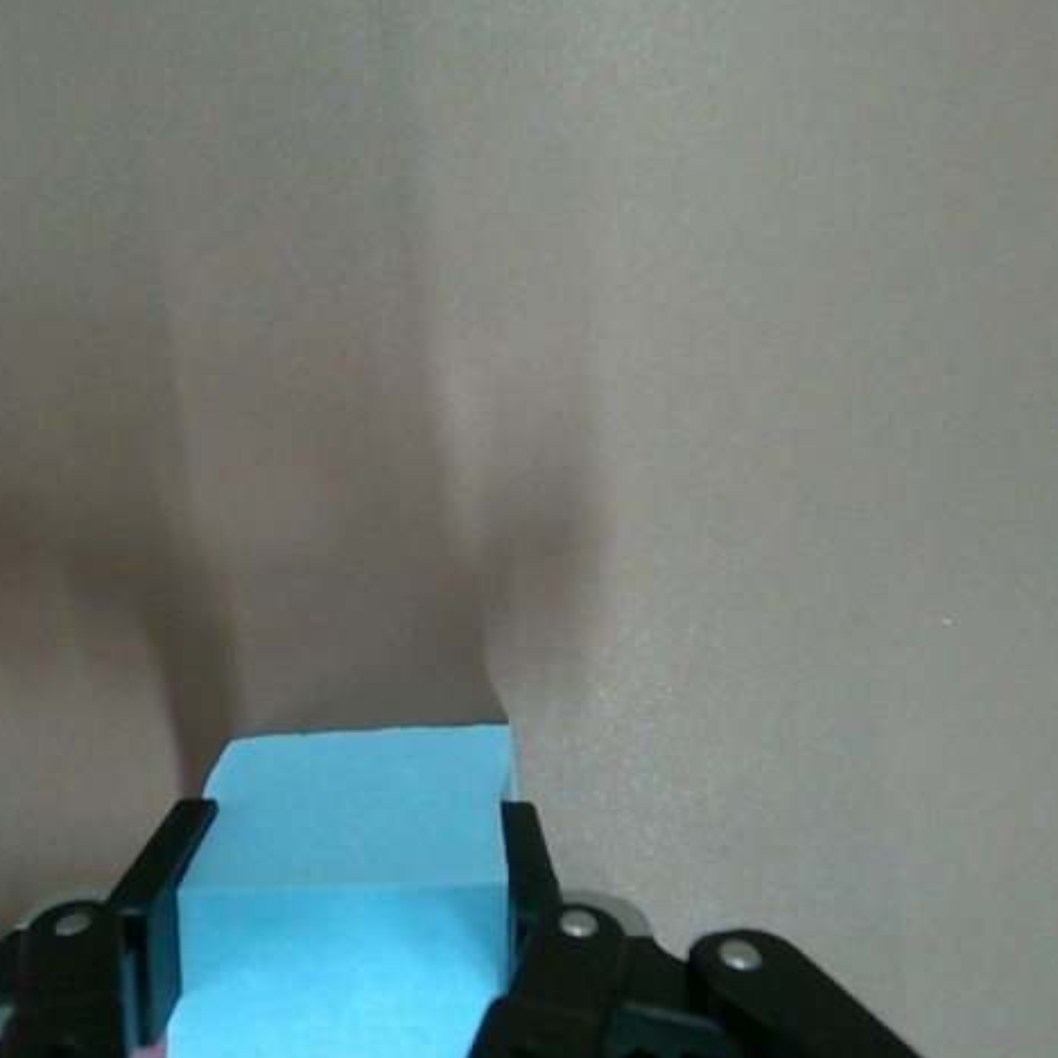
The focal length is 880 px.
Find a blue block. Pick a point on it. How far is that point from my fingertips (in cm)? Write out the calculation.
Where the fingertips would meet: pixel (352, 879), depth ≈ 16.4 cm
Blue block: pixel (342, 894), depth ≈ 12.8 cm
Forward = object depth - fingertip depth = 12.8 - 16.4 = -3.6 cm
Right of the fingertips ≈ 0.1 cm
Down from the fingertips ≈ -1.2 cm
Distance = √(forward² + right² + down²) = √((-3.6)² + 0.1² + (-1.2)²) = 3.8 cm
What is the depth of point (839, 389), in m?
0.17
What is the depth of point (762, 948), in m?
0.11
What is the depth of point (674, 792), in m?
0.18
